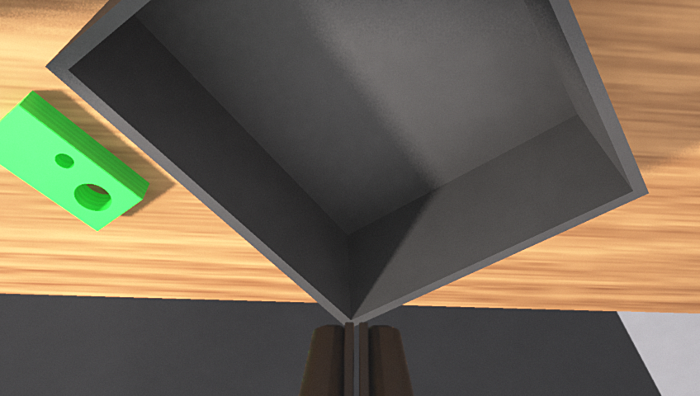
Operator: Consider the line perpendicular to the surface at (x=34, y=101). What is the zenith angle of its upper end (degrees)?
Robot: approx. 90°
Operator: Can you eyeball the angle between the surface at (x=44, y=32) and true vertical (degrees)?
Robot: approx. 90°
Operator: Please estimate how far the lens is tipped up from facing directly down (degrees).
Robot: approx. 39°
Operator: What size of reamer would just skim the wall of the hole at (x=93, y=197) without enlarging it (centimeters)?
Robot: approx. 2cm
